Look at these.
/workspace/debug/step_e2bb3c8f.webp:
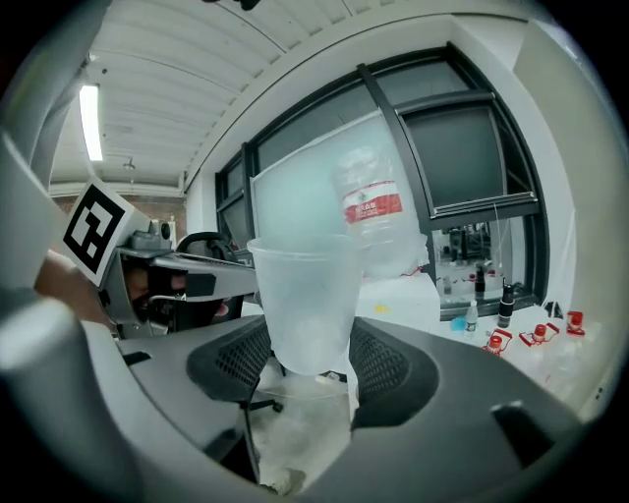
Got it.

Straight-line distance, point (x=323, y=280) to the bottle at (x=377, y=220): 0.4 m.
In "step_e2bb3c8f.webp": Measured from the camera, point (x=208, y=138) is 1.6 m away.
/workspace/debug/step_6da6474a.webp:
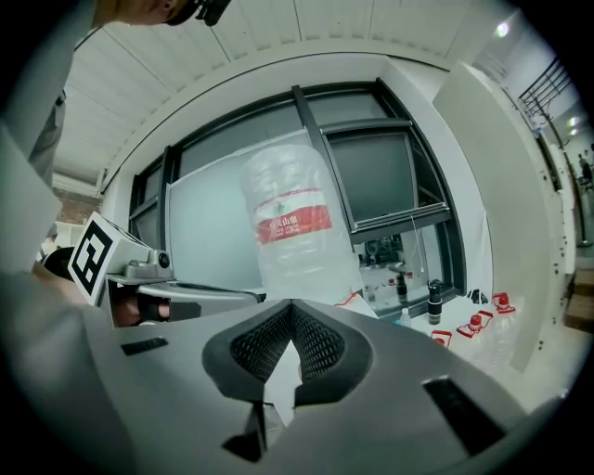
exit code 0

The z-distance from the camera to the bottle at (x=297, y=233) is 0.3 m.
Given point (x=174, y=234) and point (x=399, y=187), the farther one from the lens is point (x=174, y=234).
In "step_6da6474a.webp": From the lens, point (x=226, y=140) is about 1.2 m away.
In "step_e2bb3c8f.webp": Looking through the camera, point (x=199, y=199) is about 2.1 m away.
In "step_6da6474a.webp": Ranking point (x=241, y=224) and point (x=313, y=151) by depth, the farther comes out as point (x=241, y=224).
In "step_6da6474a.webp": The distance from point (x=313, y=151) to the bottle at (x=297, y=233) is 0.2 m.
